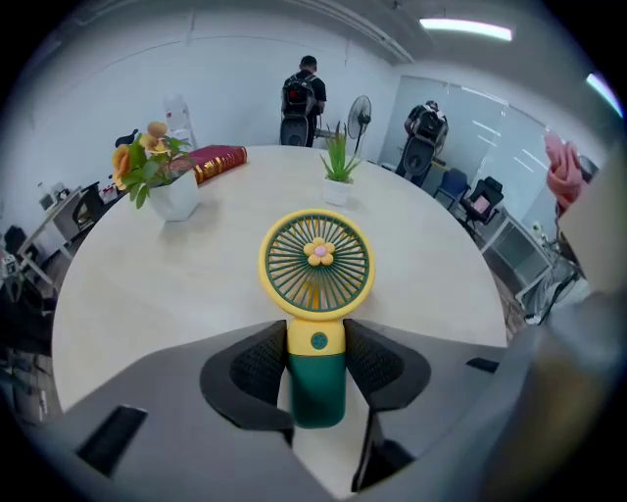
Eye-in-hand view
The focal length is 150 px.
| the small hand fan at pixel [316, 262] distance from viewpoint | 9.8cm |
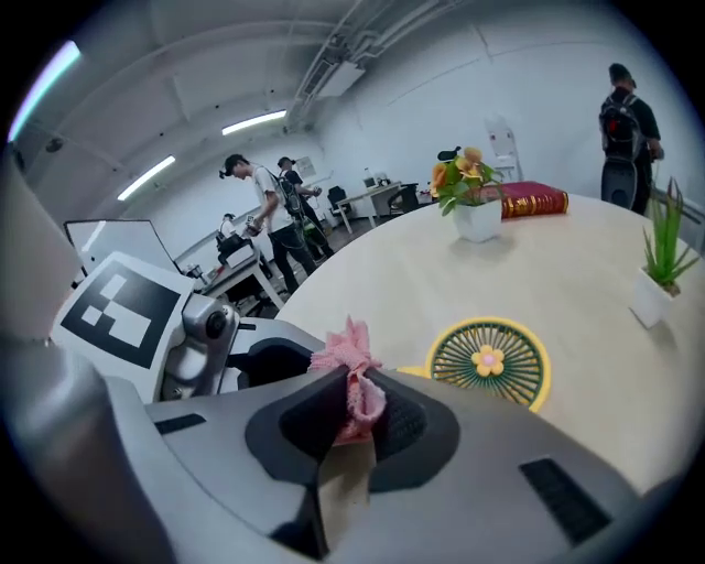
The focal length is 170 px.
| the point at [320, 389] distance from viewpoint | 7.4cm |
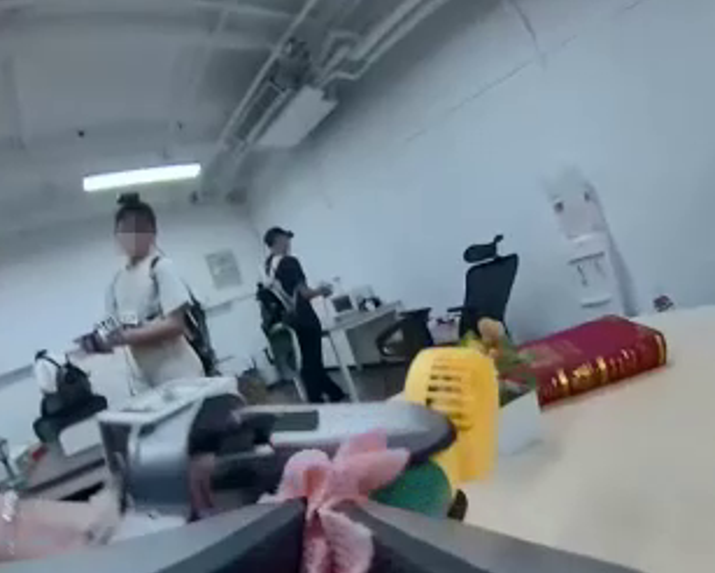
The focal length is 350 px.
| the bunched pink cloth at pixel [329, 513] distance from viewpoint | 9.4cm |
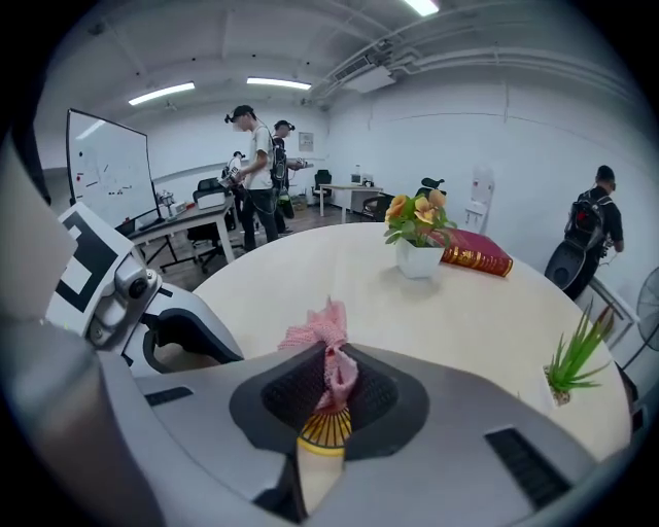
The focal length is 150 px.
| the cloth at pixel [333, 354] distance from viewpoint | 9.9cm |
